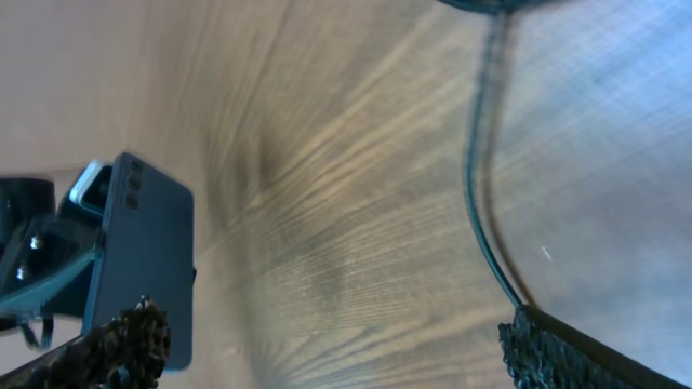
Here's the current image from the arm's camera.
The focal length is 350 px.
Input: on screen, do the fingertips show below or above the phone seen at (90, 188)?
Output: Below
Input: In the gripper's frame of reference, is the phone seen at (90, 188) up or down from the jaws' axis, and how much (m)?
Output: Down 0.045 meters
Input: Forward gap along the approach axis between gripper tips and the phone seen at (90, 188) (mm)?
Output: 191 millimeters
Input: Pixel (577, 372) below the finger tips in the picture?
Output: Yes
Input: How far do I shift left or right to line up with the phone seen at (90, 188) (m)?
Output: Left 0.211 meters
